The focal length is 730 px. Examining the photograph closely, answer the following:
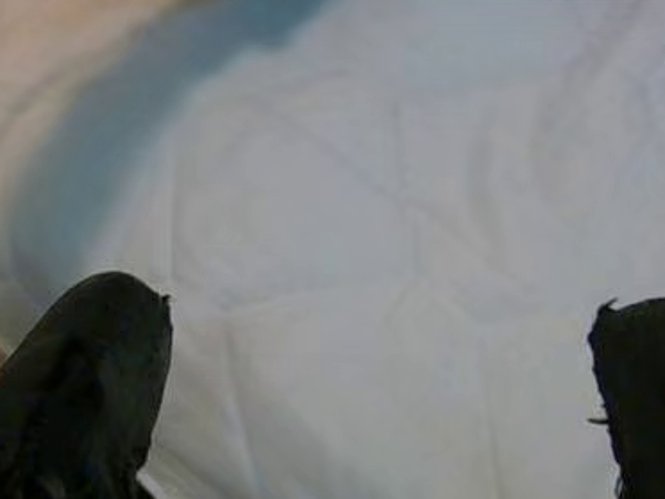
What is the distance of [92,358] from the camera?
3.06 inches

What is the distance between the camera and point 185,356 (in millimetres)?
326

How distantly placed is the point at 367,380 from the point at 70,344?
222 mm

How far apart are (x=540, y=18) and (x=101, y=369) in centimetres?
31.5

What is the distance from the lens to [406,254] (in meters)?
0.305

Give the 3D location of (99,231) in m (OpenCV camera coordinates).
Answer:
(-0.117, -0.009, 0.361)

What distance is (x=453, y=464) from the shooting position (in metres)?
0.273

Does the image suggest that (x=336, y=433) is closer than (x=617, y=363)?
No

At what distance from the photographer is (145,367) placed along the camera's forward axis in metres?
0.093

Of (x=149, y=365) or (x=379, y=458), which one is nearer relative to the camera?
(x=149, y=365)

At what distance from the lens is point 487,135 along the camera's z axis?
1.049 ft

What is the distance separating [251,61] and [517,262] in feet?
0.570

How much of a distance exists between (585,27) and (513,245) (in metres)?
0.116

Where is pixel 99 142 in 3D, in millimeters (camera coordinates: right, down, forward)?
(-124, -56, 380)

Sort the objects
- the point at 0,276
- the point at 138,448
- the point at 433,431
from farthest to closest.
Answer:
the point at 0,276 → the point at 433,431 → the point at 138,448

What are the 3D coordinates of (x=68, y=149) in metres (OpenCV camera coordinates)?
(-0.142, -0.054, 0.385)

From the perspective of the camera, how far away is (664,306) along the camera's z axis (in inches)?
3.64

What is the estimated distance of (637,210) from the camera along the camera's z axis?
11.37 inches

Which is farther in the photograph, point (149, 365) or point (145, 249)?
point (145, 249)

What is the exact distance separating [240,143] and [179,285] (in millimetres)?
75

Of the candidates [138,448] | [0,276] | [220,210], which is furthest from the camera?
[0,276]

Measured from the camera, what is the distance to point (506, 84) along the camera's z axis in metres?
0.329

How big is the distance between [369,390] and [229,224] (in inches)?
4.03
